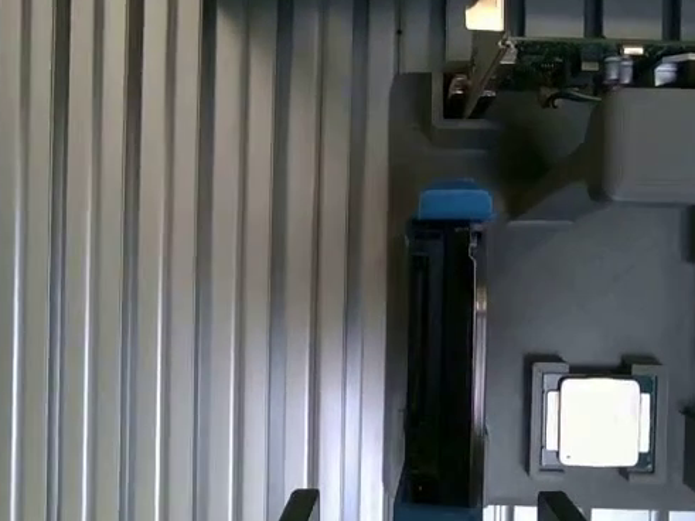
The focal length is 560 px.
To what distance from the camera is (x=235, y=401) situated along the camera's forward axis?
0.966 ft

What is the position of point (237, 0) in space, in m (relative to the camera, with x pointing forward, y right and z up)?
(0.300, -0.057, 0.136)

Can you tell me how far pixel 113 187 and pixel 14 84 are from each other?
0.078 meters

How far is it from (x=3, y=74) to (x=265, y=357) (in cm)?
20.7

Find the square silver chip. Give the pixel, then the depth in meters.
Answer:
(600, 419), 0.256 meters

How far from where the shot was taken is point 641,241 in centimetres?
26.8

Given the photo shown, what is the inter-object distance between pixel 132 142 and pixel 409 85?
14.9cm

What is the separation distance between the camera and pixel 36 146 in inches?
12.19

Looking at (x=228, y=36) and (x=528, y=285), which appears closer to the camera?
(x=528, y=285)

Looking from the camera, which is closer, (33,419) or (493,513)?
(493,513)

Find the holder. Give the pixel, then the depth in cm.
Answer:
(600,293), 27.0 cm

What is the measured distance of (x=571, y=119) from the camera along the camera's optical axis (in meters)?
0.270

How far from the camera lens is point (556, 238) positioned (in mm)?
272

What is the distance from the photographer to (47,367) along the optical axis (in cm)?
30.6

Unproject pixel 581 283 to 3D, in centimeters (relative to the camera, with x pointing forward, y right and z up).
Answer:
(27.1, 11.7, -1.2)

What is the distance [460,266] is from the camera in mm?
128

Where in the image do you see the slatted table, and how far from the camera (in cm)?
(104,293), 30.4 cm

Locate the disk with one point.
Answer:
[443, 363]

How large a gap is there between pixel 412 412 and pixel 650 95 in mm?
98

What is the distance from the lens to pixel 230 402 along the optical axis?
0.295 meters

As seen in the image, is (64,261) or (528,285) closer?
(528,285)
